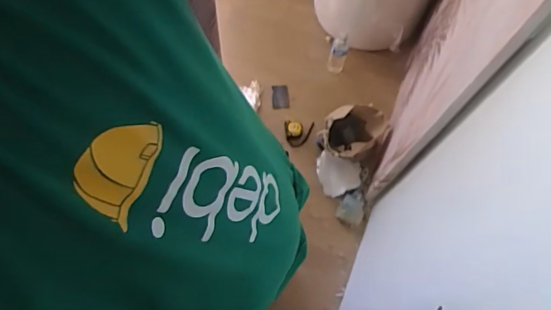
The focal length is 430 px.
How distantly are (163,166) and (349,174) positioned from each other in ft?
4.43

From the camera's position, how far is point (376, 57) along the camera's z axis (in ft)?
5.86

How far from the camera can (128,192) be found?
23.6 cm

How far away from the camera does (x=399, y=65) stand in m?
1.81

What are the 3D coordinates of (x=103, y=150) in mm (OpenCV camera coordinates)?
(-83, -2, 209)

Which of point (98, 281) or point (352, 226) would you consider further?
point (352, 226)

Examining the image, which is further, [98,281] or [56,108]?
[98,281]

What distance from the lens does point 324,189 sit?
1.53 meters

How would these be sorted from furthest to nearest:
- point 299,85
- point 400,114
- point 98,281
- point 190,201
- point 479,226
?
point 299,85 > point 400,114 > point 479,226 > point 190,201 > point 98,281

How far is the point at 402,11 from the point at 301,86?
45.0 cm

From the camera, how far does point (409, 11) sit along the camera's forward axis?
151.1 cm

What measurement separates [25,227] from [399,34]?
62.24 inches

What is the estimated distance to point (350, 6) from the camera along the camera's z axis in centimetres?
161.5

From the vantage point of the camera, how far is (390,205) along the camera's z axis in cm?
126.3

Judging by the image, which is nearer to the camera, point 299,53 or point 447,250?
point 447,250

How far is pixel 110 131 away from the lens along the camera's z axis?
0.21 m

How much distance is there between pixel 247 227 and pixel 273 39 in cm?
147.5

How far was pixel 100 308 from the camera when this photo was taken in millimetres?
274

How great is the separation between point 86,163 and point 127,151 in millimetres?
22

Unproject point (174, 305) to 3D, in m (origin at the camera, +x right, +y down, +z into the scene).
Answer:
(-0.079, 0.118, 0.339)

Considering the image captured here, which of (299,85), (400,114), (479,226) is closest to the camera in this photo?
(479,226)

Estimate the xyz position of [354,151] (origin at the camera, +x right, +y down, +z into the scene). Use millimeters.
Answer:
(274, -12, 1495)

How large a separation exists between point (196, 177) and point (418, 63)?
1.27 metres
